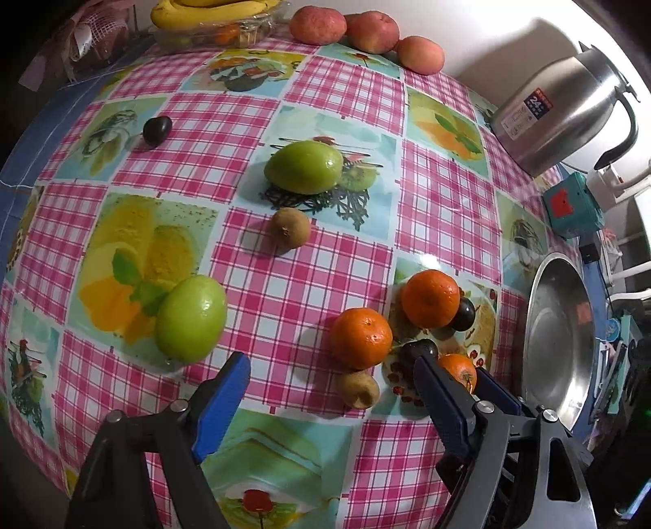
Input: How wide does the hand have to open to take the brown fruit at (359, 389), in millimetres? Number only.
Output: 23
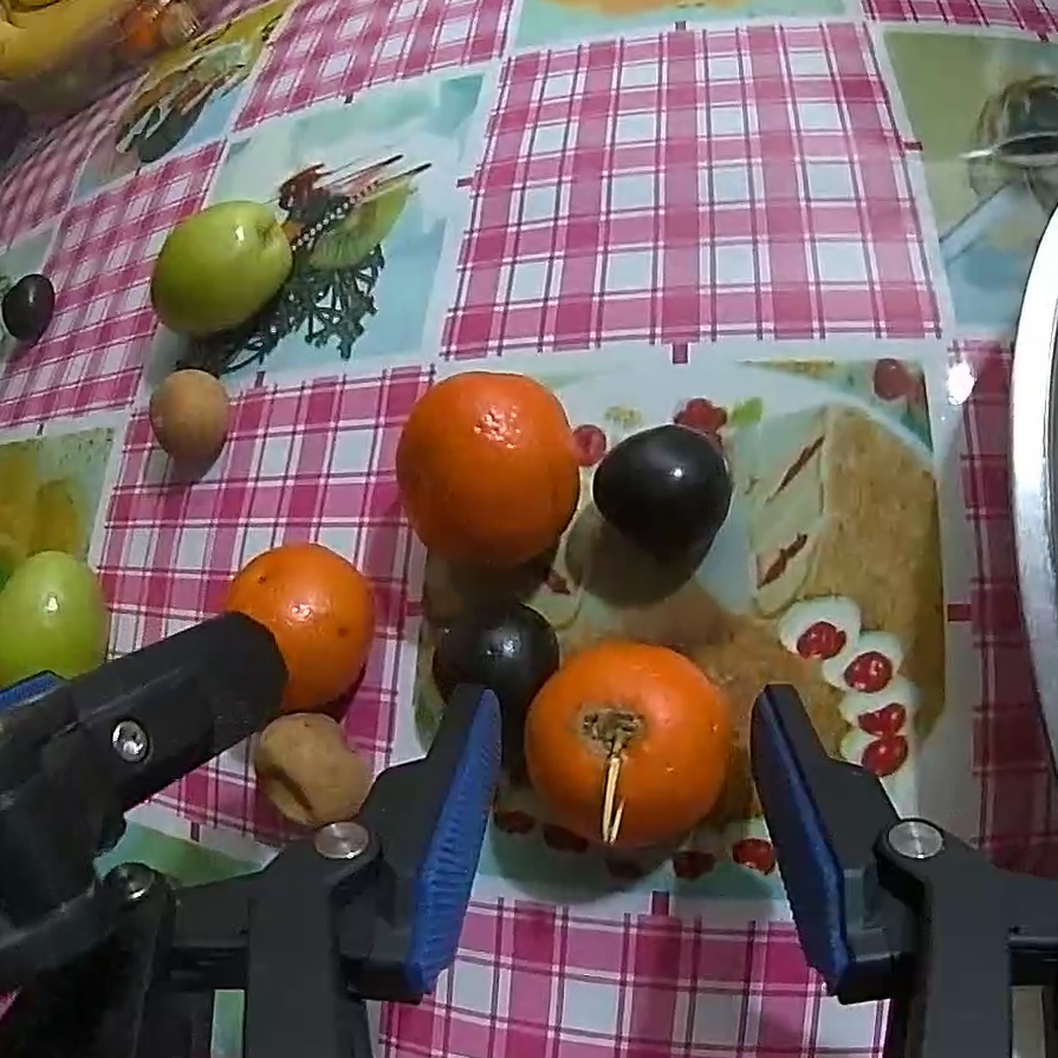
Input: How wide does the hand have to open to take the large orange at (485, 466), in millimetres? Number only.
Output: 36
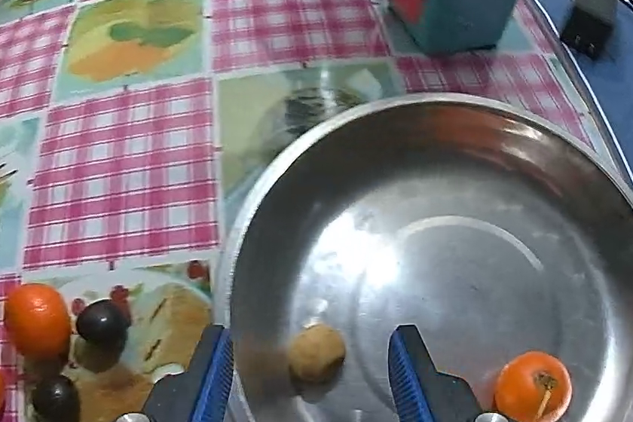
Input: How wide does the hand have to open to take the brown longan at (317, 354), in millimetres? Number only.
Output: 27
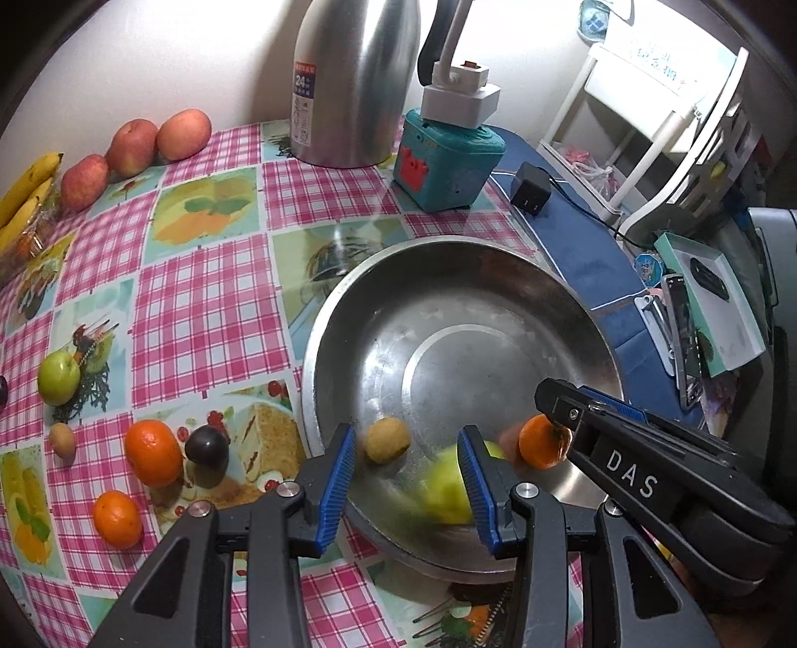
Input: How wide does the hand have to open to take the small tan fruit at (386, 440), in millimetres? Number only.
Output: 27
